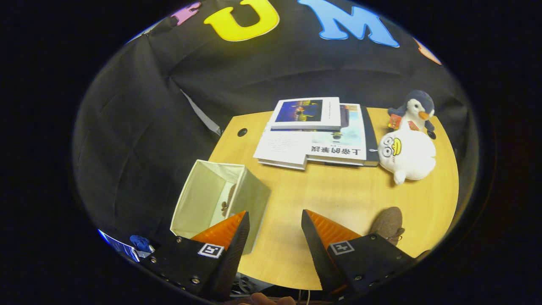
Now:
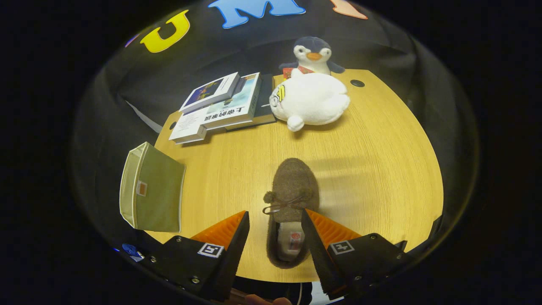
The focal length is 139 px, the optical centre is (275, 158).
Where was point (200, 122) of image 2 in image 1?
[305, 151]
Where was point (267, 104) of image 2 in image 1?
[375, 150]
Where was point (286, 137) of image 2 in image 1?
[384, 184]
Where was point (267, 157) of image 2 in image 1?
[368, 200]
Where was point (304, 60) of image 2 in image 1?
[414, 115]
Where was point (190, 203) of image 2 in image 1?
[275, 232]
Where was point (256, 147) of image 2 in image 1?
[358, 188]
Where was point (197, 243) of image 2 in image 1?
on the gripper
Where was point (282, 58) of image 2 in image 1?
[374, 90]
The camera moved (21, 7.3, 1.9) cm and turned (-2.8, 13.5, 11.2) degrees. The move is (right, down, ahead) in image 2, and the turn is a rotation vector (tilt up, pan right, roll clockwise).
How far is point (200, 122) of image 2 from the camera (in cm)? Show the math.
Match in image 1: (305, 151)
Lens distortion: too large to triangulate
Depth by eye ≈ 36.3 cm
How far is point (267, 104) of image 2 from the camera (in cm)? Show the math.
Match in image 1: (375, 150)
Lens distortion: too large to triangulate
Depth by eye ≈ 36.0 cm
